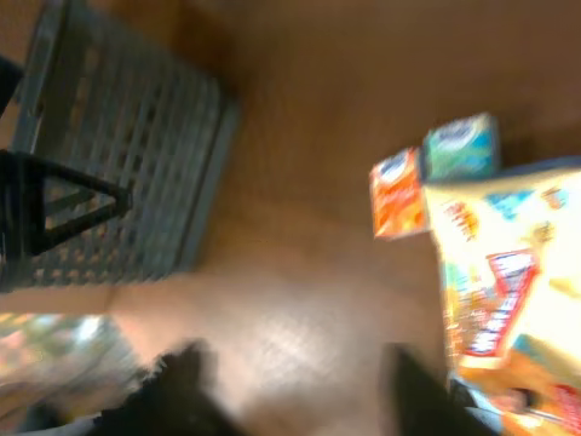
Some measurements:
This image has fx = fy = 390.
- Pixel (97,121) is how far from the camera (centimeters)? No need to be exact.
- Close to 51cm.
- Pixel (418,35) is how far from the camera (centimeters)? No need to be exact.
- Close to 40cm.
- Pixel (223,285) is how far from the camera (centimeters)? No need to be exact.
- Close to 60cm.
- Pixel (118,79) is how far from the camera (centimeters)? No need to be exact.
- Close to 51cm.
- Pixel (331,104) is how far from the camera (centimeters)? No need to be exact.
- Close to 48cm.
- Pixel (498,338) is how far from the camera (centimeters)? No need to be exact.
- Close to 26cm.
